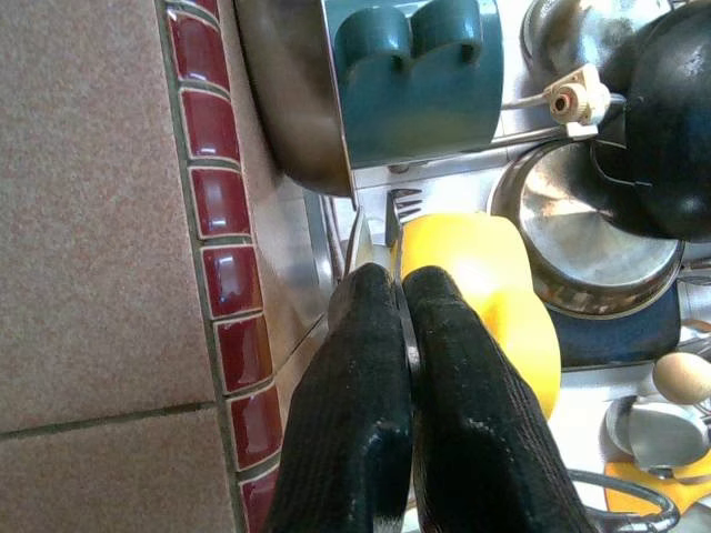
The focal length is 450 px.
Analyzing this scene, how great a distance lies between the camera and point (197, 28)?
0.117 m

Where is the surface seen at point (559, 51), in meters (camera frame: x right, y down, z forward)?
(0.279, -0.285, 0.603)

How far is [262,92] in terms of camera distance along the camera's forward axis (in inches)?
6.57

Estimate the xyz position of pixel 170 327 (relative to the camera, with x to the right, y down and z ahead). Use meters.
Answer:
(-0.046, 0.017, 0.113)

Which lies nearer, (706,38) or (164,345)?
(164,345)

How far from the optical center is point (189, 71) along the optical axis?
115 mm

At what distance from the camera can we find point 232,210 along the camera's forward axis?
0.387 feet

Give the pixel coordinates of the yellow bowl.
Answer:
(489,291)

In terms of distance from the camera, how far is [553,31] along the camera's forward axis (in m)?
0.611

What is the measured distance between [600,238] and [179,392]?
0.632 metres

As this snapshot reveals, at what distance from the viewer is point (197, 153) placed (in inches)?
4.50

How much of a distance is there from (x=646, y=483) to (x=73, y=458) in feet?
2.552

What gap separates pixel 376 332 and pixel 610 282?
63.4cm

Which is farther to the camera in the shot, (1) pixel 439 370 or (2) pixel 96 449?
(2) pixel 96 449

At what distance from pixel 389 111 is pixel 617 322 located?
605 mm

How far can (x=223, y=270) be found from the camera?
11.5 cm

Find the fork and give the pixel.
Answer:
(391, 221)

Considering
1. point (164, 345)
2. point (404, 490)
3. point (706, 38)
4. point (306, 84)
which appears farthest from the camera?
point (706, 38)

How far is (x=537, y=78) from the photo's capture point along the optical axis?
67.0 cm
